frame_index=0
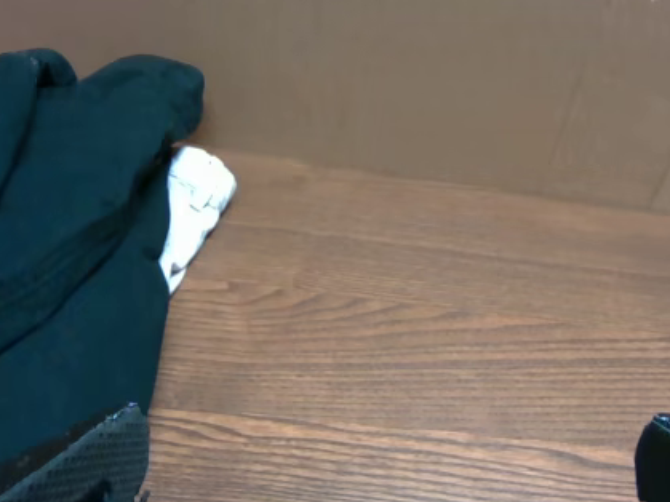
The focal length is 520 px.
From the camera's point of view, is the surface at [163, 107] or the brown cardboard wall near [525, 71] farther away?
the brown cardboard wall near [525, 71]
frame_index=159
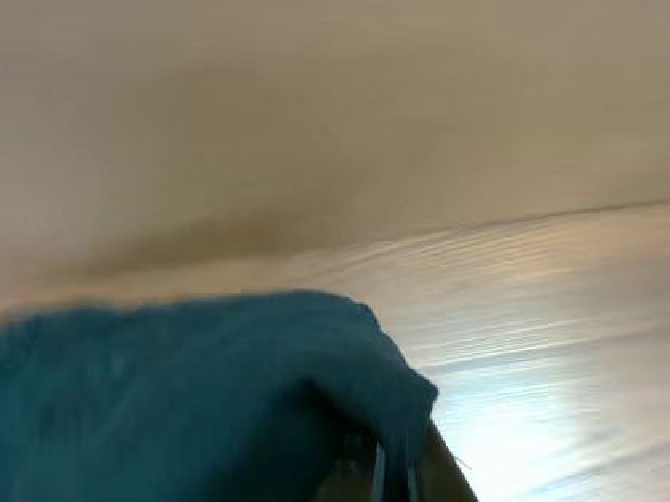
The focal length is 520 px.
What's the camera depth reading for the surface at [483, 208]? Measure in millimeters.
roughly 583 millimeters
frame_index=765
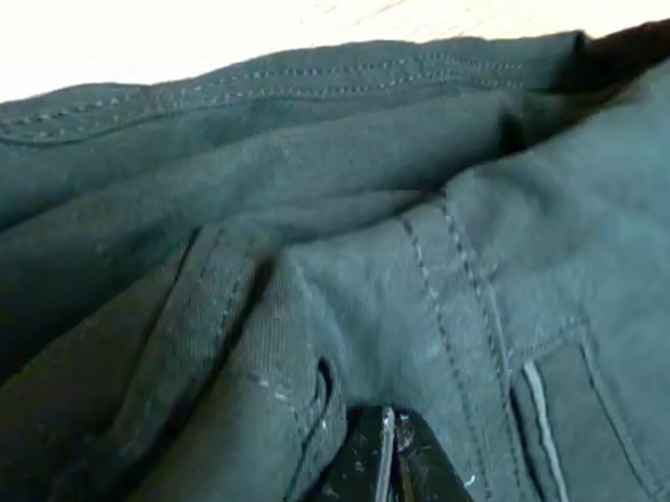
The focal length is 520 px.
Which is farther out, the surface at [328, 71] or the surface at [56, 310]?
the surface at [328, 71]
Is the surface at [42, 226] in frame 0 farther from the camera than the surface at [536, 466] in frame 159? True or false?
false
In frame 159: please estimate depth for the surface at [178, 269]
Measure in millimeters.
roughly 638 millimeters
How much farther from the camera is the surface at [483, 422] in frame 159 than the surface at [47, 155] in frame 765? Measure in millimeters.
374 millimeters
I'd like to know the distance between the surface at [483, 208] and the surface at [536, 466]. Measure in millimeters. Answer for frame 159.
roughly 277 millimeters
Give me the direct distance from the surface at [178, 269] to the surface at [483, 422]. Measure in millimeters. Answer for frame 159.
roughly 387 millimeters
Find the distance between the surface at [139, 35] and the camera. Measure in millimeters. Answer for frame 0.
roughly 558 millimeters
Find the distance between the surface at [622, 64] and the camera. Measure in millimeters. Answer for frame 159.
roughly 401 millimeters
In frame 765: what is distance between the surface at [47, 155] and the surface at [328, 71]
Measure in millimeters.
roughly 78 millimeters
